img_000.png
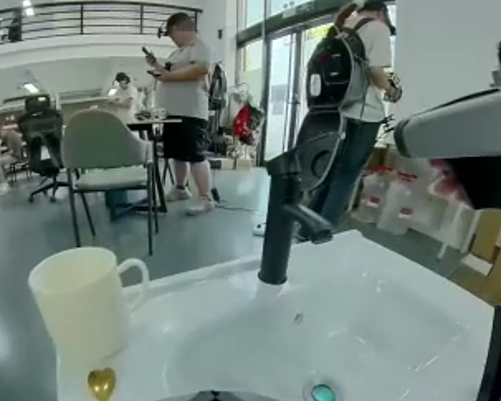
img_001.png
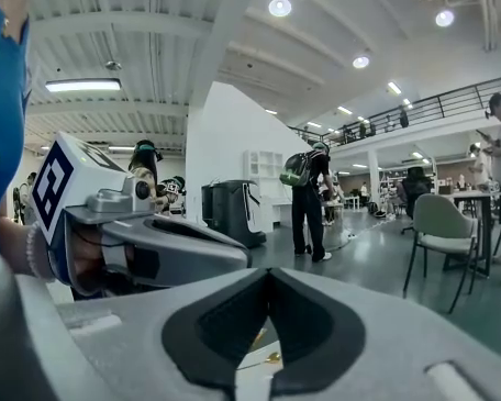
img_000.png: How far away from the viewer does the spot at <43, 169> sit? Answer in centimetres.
Roughly 230 cm
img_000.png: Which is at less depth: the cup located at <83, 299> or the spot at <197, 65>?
The cup located at <83, 299>
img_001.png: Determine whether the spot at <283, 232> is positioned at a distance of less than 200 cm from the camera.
No
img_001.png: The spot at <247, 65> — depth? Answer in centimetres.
Roughly 498 cm
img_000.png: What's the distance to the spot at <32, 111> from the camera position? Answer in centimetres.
Roughly 209 cm
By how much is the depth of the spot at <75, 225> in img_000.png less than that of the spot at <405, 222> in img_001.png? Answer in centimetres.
170 cm
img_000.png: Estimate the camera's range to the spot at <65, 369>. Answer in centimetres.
Roughly 16 cm
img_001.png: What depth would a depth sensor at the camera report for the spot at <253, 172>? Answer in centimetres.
Roughly 376 cm
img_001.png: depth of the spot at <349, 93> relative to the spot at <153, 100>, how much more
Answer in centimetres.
Roughly 232 cm
